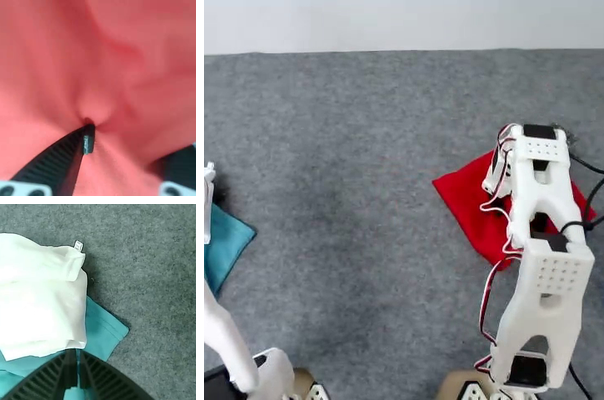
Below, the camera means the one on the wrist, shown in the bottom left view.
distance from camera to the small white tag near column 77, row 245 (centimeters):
28.6
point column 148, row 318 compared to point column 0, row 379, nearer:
point column 0, row 379
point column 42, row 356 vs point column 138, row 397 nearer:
point column 138, row 397
